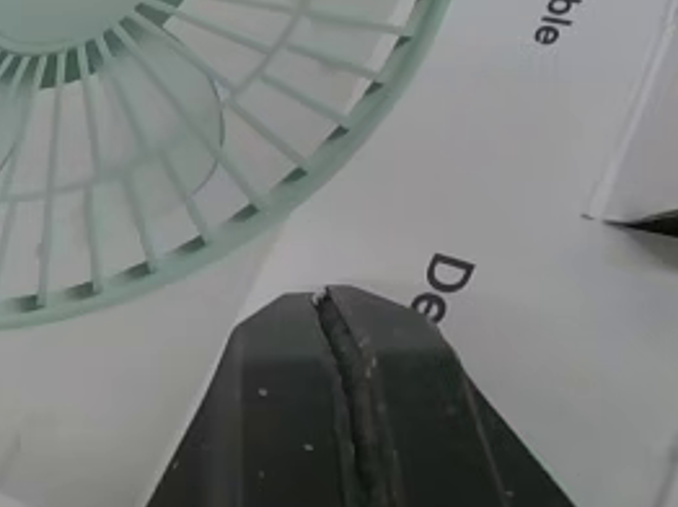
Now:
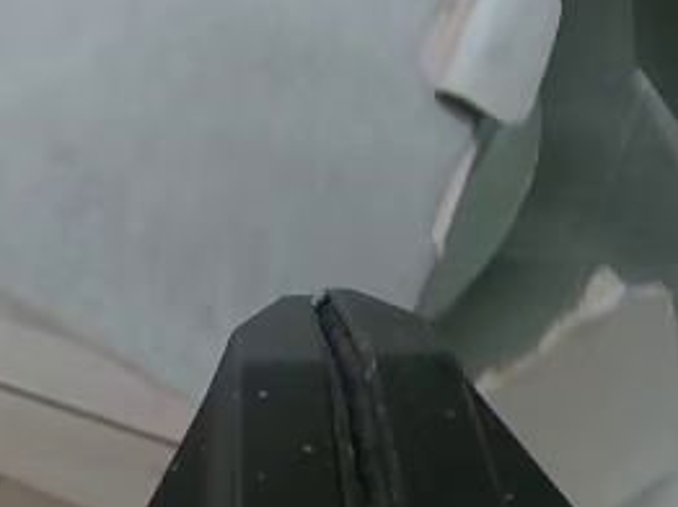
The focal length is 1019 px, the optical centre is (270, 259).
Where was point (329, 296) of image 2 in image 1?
on the gripper
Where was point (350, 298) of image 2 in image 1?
on the gripper
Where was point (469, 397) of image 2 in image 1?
on the gripper
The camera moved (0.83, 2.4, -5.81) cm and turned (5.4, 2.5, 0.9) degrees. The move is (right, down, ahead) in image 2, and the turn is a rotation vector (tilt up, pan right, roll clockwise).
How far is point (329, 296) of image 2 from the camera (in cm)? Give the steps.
Same point in image 1: it moves with the camera, so can't triangulate
Estimated depth ≈ 9.1 cm
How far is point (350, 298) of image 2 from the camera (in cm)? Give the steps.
Same point in image 1: it moves with the camera, so can't triangulate
Estimated depth ≈ 9.1 cm
